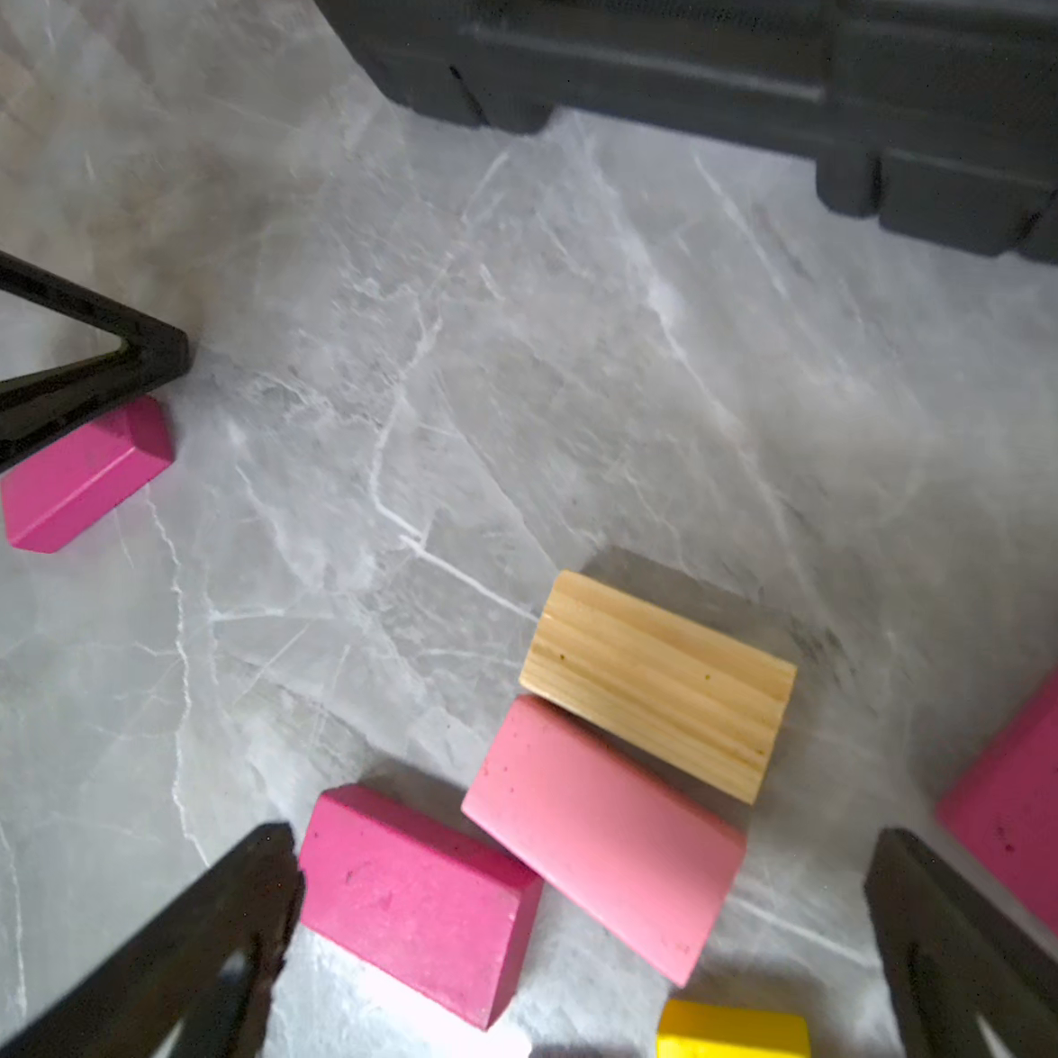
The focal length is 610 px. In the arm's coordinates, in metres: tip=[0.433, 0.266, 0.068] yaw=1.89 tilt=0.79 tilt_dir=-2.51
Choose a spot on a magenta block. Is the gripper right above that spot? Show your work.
Magenta block: at (416, 903)
Going straight down, the gripper lands at: (645, 816)
Error right in the picture ~ -0.057 m
Error up in the picture ~ -0.022 m
Picture right, in the arm's axes = (cos(yaw), sin(yaw)) = (cos(1.89), sin(1.89)) = (-0.314, 0.949)
Picture up, in the arm's axes = (-sin(yaw), cos(yaw)) = (-0.949, -0.314)
Move = error right * picture right + error up * picture up = -0.057 * (-0.314, 0.949) + (-0.022) * (-0.949, -0.314) = (0.039, -0.047) m
New position = tip + move = (0.433, 0.266) + (0.039, -0.047) = (0.472, 0.219) m
Distance to move = sqrt(0.039**2 + (-0.047)**2) = 0.061 m
Lined up (within 0.02 m)? 0.061 >= 0.02, so no
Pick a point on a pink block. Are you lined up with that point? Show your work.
Pink block: at (603, 838)
Going straight down, the gripper lands at: (645, 816)
Error right in the picture ~ -0.009 m
Error up in the picture ~ -0.005 m
Picture right, in the arm's axes = (cos(yaw), sin(yaw)) = (cos(1.89), sin(1.89)) = (-0.314, 0.949)
Picture up, in the arm's axes = (-sin(yaw), cos(yaw)) = (-0.949, -0.314)
Move = error right * picture right + error up * picture up = -0.009 * (-0.314, 0.949) + (-0.005) * (-0.949, -0.314) = (0.008, -0.007) m
New position = tip + move = (0.433, 0.266) + (0.008, -0.007) = (0.441, 0.259) m
Distance to move = sqrt(0.008**2 + (-0.007)**2) = 0.011 m
Lined up (within 0.02 m)? 0.011 < 0.02, so yes
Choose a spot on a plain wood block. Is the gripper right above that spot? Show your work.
Plain wood block: at (659, 682)
Going straight down, the gripper lands at: (645, 816)
Error right in the picture ~ 0.004 m
Error up in the picture ~ 0.026 m
Picture right, in the arm's axes = (cos(yaw), sin(yaw)) = (cos(1.89), sin(1.89)) = (-0.314, 0.949)
Picture up, in the arm's axes = (-sin(yaw), cos(yaw)) = (-0.949, -0.314)
Move = error right * picture right + error up * picture up = 0.004 * (-0.314, 0.949) + 0.026 * (-0.949, -0.314) = (-0.026, -0.004) m
New position = tip + move = (0.433, 0.266) + (-0.026, -0.004) = (0.407, 0.262) m
Distance to move = sqrt((-0.026)**2 + (-0.004)**2) = 0.026 m
Lined up (within 0.02 m)? 0.026 >= 0.02, so no
